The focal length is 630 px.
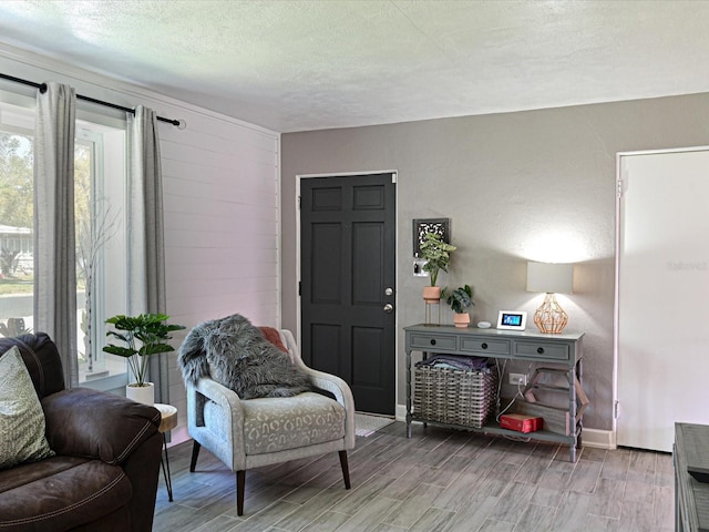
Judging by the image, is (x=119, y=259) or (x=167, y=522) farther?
(x=119, y=259)

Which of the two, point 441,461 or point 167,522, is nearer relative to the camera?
point 167,522

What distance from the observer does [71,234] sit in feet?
11.4

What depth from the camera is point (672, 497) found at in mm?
3475

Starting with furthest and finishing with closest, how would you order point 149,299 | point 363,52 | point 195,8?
point 149,299 > point 363,52 > point 195,8

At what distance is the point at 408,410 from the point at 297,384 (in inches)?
49.1

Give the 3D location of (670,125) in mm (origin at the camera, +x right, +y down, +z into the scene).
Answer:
(2115, -937, 4195)

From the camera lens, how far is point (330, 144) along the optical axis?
536 centimetres

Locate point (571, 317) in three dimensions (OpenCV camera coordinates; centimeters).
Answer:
(156, 37, 450)

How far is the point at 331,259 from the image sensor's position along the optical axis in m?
5.41

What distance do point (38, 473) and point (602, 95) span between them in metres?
3.92

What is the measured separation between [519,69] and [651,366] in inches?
87.4

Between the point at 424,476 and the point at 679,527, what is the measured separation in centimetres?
196

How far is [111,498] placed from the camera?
239 centimetres

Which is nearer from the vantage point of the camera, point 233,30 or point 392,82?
point 233,30

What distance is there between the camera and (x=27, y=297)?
355 cm

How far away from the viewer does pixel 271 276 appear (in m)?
5.53

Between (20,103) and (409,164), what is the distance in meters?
2.80

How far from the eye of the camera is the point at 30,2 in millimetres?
2746

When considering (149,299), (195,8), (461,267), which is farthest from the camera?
(461,267)

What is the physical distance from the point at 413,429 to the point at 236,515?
6.40ft

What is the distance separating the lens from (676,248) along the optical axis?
13.8 feet

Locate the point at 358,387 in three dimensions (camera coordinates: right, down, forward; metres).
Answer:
(0.03, 1.03, 5.31)
